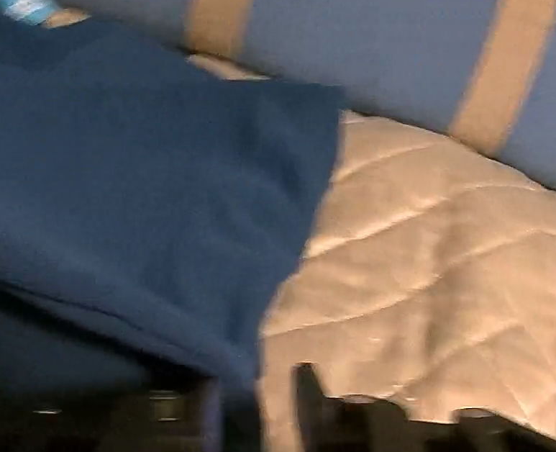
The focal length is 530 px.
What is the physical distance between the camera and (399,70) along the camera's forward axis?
1.299 ft

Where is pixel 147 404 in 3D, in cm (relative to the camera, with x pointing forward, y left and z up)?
(9.0, 2.3, -3.2)

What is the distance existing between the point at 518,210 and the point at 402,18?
167 millimetres

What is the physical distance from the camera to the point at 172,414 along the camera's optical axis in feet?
0.29

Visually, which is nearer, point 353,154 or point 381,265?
point 381,265

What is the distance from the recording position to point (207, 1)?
15.76 inches

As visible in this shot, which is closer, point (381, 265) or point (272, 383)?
point (272, 383)

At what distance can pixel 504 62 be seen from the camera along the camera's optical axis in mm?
371

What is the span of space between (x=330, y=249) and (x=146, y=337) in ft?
0.51

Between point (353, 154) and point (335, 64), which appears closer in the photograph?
point (353, 154)

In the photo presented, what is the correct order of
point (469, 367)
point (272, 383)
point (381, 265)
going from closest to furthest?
point (272, 383) → point (469, 367) → point (381, 265)

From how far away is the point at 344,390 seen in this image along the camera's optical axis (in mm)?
205

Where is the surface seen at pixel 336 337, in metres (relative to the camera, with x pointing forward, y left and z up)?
(0.229, -0.025, -0.048)

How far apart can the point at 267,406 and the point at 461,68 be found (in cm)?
31.1

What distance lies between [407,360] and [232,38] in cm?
29.3

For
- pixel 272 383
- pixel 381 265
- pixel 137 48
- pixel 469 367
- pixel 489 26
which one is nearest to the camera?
pixel 272 383

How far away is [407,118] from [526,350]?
221mm

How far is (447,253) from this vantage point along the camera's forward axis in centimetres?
28.6

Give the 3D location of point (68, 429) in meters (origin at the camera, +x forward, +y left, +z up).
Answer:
(0.078, 0.034, -0.033)

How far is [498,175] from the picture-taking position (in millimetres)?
369

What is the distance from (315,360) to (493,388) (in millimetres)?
84

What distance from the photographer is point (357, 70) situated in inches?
15.89

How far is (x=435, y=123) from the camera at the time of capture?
15.93 inches
